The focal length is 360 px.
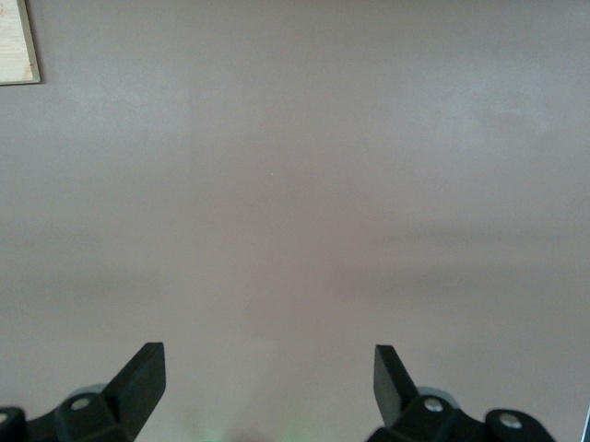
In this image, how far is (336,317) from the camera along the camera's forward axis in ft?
2.065

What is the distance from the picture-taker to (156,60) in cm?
53.4

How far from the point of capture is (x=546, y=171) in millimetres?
585

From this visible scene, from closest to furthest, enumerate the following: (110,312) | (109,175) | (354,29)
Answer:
1. (354,29)
2. (109,175)
3. (110,312)

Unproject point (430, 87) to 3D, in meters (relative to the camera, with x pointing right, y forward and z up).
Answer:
(0.208, 0.552, 0.211)

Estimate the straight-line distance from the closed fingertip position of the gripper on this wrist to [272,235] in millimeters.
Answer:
434

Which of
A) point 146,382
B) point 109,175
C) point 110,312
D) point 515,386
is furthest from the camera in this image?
point 515,386

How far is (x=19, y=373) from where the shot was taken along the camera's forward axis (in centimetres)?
63.6

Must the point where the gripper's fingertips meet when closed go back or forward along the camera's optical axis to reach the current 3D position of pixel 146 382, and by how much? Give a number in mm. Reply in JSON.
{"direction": "back", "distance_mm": 33}

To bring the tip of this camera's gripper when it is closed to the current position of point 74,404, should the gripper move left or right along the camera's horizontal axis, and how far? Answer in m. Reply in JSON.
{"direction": "left", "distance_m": 0.059}

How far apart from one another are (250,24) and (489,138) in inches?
16.34

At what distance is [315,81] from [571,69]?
400 mm

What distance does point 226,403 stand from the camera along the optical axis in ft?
2.169

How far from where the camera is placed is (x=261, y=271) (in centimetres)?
60.8

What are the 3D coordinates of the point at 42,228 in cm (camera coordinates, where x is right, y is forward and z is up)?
(-42.0, 58.3, -1.1)

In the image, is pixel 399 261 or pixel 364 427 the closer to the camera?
pixel 399 261

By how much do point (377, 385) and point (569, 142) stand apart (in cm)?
63.0

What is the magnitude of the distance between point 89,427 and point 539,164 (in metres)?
0.683

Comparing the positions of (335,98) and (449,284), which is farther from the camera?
(449,284)

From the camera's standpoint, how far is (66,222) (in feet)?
1.908

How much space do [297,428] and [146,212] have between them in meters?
0.489

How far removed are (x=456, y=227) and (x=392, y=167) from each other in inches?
6.08

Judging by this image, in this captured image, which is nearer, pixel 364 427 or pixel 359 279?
pixel 359 279

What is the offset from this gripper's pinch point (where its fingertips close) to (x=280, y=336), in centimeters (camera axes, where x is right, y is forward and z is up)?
(-1.9, 47.1, -14.4)

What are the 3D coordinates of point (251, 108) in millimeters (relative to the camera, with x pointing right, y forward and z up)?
(-71, 552, 177)

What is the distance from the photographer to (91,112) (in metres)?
0.547

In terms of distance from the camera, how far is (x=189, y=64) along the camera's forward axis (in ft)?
1.760
